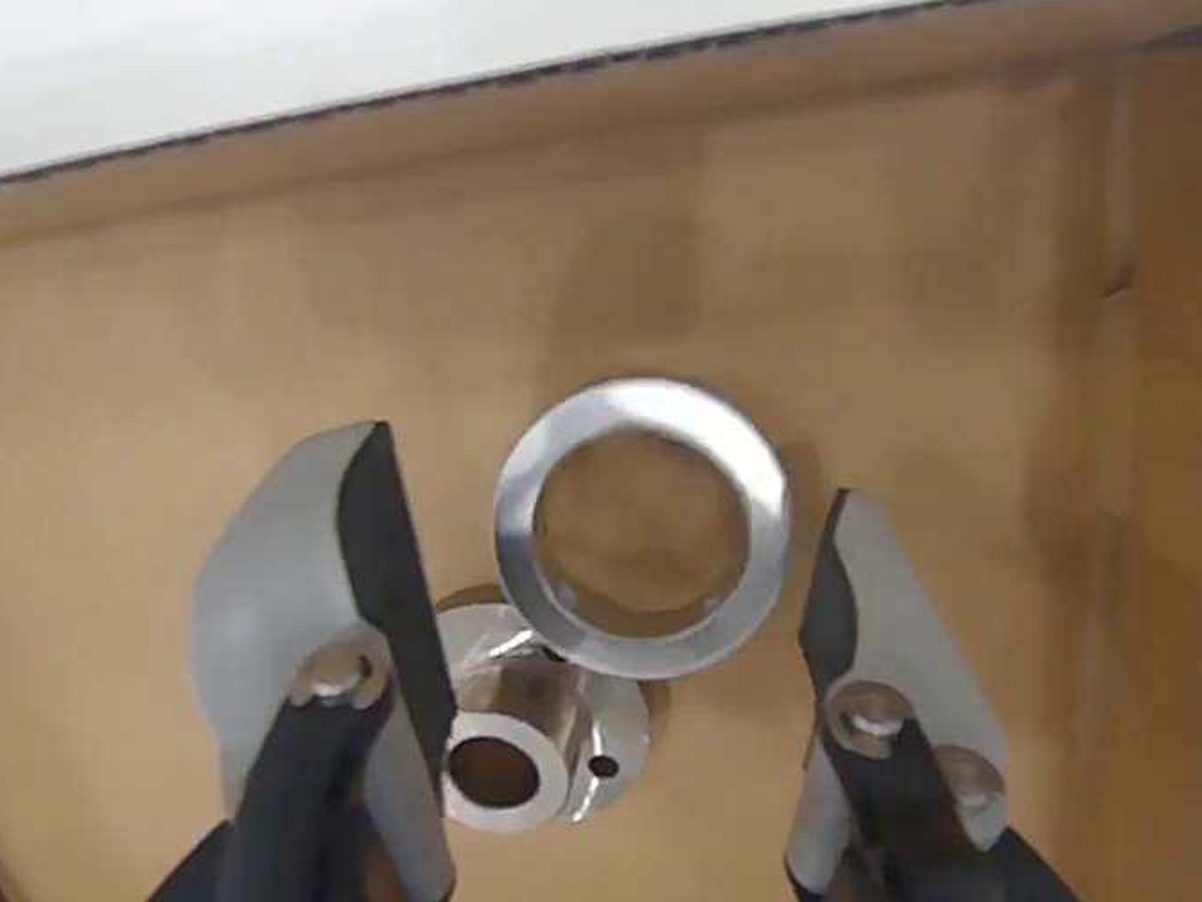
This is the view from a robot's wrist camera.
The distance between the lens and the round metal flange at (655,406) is 14.0 cm.
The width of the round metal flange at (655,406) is 5.0 cm.
